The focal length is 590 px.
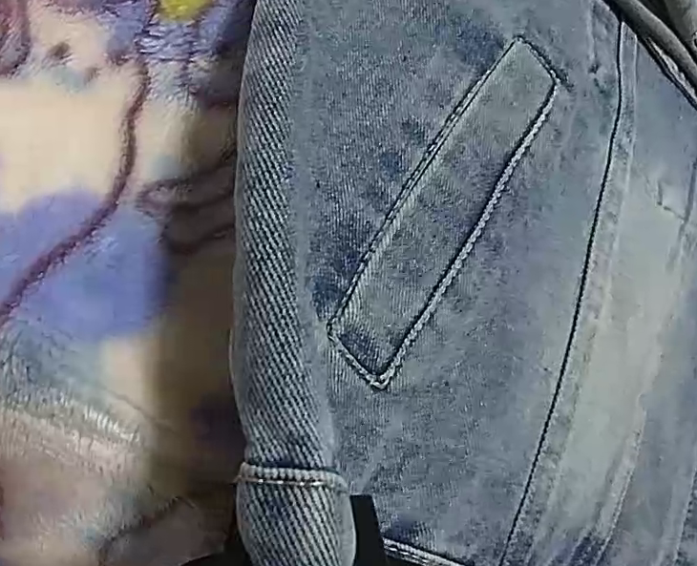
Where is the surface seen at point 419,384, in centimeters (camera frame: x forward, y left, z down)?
(15.1, -1.9, 2.6)

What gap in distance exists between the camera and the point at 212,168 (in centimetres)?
13.1

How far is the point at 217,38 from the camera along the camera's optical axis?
137 millimetres

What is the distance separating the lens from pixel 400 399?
0.148 meters

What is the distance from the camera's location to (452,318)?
6.22 inches

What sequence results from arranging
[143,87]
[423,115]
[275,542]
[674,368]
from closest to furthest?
[275,542], [143,87], [423,115], [674,368]

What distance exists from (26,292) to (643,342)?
0.652ft

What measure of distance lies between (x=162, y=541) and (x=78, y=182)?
8.3 centimetres

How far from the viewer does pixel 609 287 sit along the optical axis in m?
0.194

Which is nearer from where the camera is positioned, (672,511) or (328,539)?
(328,539)

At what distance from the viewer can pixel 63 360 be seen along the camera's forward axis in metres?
0.112

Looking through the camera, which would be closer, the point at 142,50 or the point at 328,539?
the point at 328,539

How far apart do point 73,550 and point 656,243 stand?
0.223 meters

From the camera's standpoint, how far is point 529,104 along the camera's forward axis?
183mm

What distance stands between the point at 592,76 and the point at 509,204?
8.1 cm

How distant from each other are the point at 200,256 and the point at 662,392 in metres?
0.176

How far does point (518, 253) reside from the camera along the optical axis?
0.173 m

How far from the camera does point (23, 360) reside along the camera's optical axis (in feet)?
0.354

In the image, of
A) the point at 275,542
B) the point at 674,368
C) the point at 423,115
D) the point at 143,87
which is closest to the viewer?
the point at 275,542

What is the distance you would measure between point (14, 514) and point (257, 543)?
0.190ft

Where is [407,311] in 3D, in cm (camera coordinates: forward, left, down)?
(15.1, -1.5, 0.7)

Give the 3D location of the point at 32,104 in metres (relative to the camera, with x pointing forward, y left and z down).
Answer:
(0.115, 0.070, -0.043)
